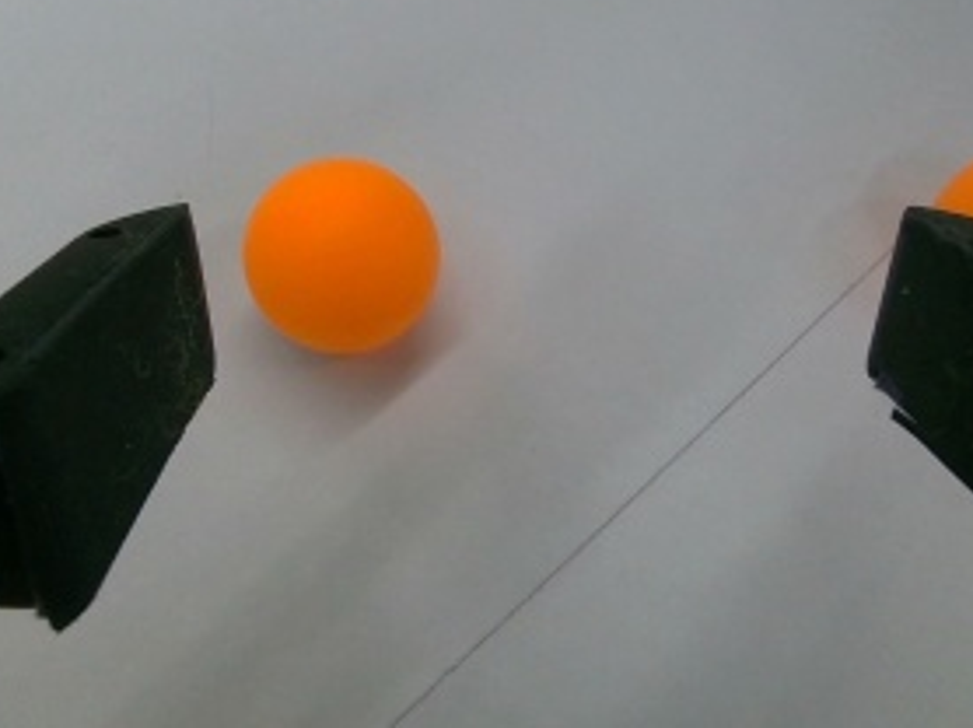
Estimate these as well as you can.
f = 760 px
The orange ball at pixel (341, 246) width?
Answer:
The orange ball at pixel (341, 246) has a width of 0.039 meters.
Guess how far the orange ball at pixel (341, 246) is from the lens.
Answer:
The depth of the orange ball at pixel (341, 246) is 0.145 meters.
